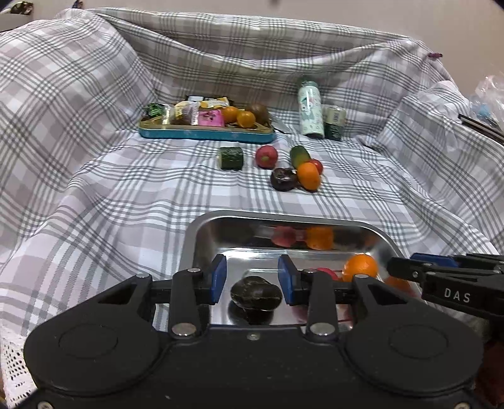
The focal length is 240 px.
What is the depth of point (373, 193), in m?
0.395
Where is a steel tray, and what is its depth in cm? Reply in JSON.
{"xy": [239, 220], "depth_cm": 26.1}
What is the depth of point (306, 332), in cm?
6.0
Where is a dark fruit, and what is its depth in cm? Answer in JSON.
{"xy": [256, 291], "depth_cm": 18.5}
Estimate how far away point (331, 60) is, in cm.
54.4
